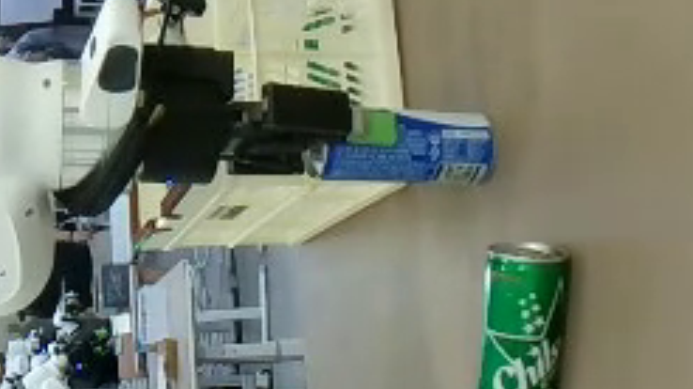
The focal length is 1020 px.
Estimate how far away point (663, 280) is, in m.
0.523
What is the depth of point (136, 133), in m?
0.624
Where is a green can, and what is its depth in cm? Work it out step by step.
Position in the image: (525, 274)
Edge pixels: (483, 346), (559, 353)
Apparent size = sqrt((559 - 483)^2 + (353 - 346)^2) = 76 px
Actual size: about 4.9 cm
Distance from the camera = focal length * actual size / apparent size = 1020 * 4.9 / 76 = 65.8 cm
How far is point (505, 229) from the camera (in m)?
0.714
